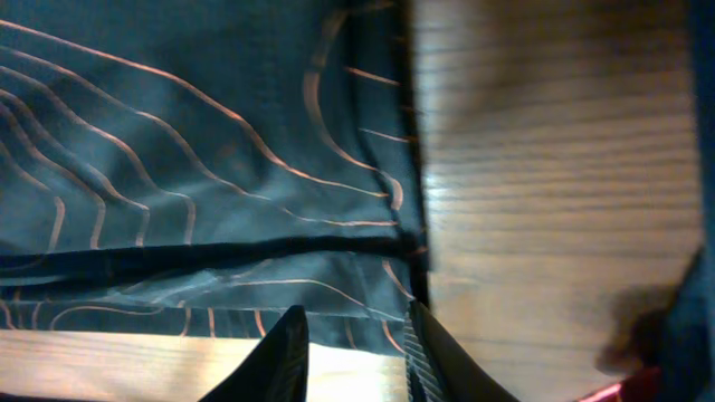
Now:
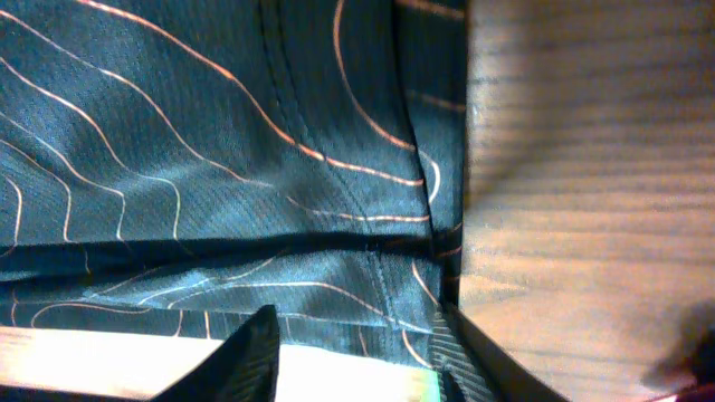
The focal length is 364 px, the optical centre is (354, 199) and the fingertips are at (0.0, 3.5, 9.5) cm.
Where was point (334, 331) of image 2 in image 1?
[324, 324]
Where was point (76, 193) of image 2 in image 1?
[108, 207]
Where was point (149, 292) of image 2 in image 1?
[164, 290]
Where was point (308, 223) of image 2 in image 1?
[300, 229]
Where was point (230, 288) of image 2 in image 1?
[234, 286]
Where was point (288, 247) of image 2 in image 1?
[283, 249]
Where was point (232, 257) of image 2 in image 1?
[236, 259]
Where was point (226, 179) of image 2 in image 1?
[232, 194]
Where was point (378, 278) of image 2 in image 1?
[358, 275]
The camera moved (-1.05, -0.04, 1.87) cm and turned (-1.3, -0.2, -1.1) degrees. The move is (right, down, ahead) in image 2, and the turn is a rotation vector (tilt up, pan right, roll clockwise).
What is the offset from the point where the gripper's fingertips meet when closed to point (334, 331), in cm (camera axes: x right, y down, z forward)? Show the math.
In image 1: (324, 324)
Lens distortion: small
Without the rotation = (324, 324) rotated by (1.3, 0.2, 1.1) degrees = (323, 314)
Parallax in y = 314 − 331 = -17 px
Pixels from centre = 314 − 199 = 115 px
Depth = (focal length × move down − pixels from centre × move ahead) ÷ parallax = (364 × (-0.04) − 115 × 1.87) ÷ (-17) = (-14.56 − 215.05) ÷ (-17) = -229.61 ÷ (-17) = 13.5 cm
Right of the camera = (x − centre x) × depth ÷ focal length = (334 − 354) × 13.5 ÷ 364 = -0.7 cm
Down from the camera = (y − centre y) × depth ÷ focal length = (331 − 199) × 13.5 ÷ 364 = 4.9 cm
From the fingertips = (right, down, depth) − fingertips = (-0.7, 4.9, 13.5) − (0.0, 3.5, 9.5) = (-0.7, 1.4, 4.0) cm
Between the fingers? no
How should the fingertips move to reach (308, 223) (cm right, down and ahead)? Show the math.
In image 1: (300, 229)
Lens distortion: small
Without the rotation = (300, 229) rotated by (1.3, 0.2, 1.1) degrees = (301, 220)
Parallax in x = 301 − 308 = -7 px, too small to triangulate
Depth ≈ 10.2 cm
Right of the camera = (x − centre x) × depth ÷ focal length = (308 − 354) × 10.2 ÷ 364 = -1.3 cm
Down from the camera = (y − centre y) × depth ÷ focal length = (223 − 199) × 10.2 ÷ 364 = 0.7 cm
From the fingertips = (right, down, depth) − fingertips = (-1.3, 0.7, 10.2) − (0.0, 3.5, 9.5) = (-1.3, -2.8, 0.7) cm
Between the fingers? no
